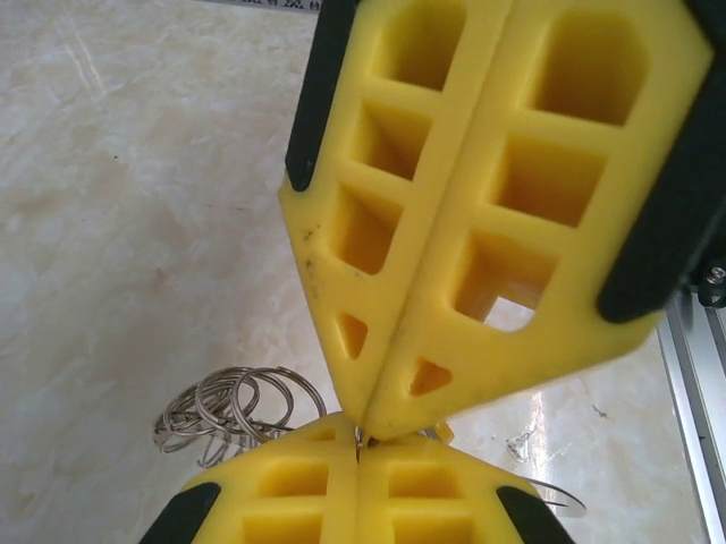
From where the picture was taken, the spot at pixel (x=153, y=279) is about 322 millimeters away.
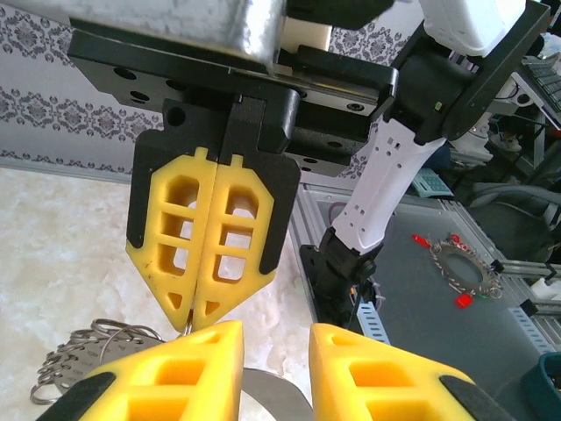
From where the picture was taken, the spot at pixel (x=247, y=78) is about 104 millimeters away.
